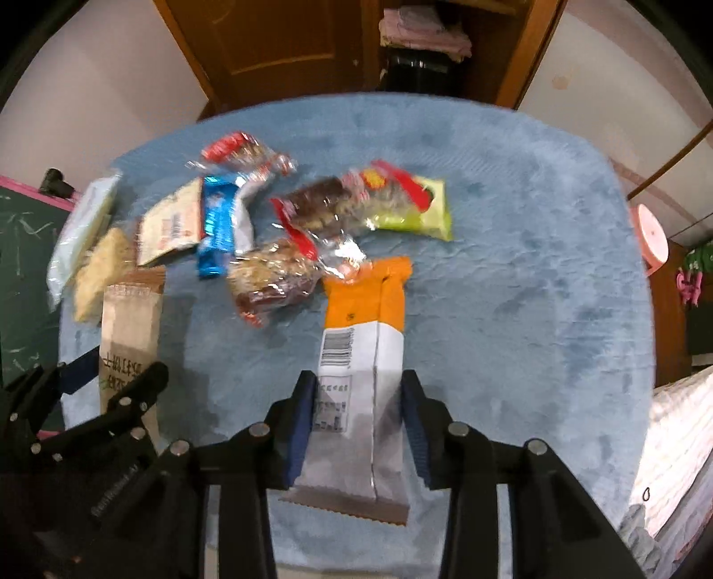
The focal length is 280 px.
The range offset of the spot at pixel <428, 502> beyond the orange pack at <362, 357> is 2.1 centimetres.
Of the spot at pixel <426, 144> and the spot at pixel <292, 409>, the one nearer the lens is the spot at pixel <292, 409>.
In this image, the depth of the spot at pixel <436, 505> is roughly 13.9 centimetres.
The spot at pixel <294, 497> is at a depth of 8.9 centimetres.
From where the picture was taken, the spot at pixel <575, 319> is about 15.6 centimetres away.
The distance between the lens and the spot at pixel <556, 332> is 15.5 centimetres.
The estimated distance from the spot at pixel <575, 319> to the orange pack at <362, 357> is 16.6 centimetres.
